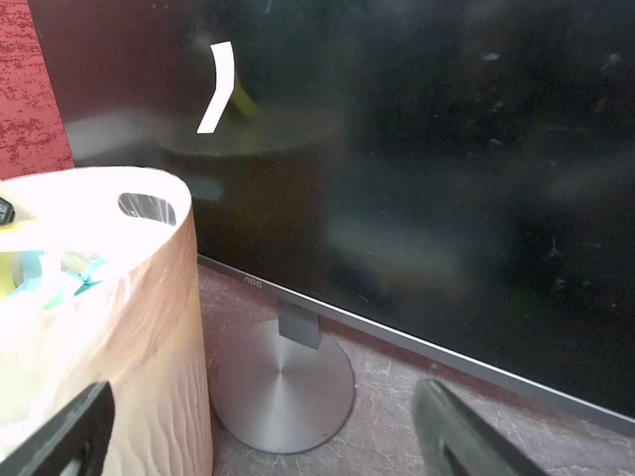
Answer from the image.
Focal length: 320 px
**Question:** Compute the depth of the point at (333, 60) in camera coordinates. I need it in cm.
**Answer:** about 22.3 centimeters

**Question:** How far back from the lens is the point at (139, 298) (cm)?
**Answer:** about 16.6 centimeters

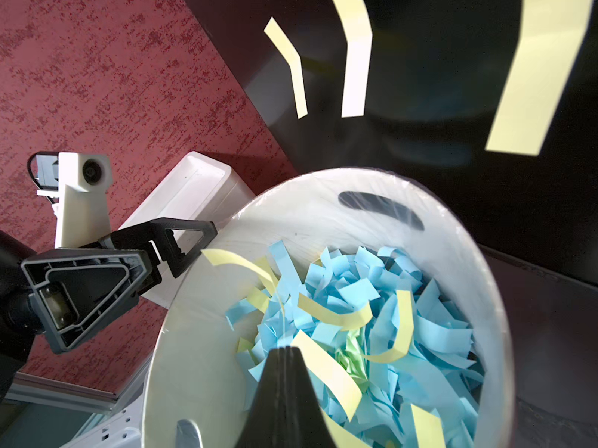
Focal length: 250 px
**Question:** Compute the depth of the point at (97, 386) in camera coordinates. I need it in cm.
**Answer:** about 62.3 centimeters

**Question:** How far back from the lens is the point at (539, 232) (cm)?
**Answer:** about 19.2 centimeters

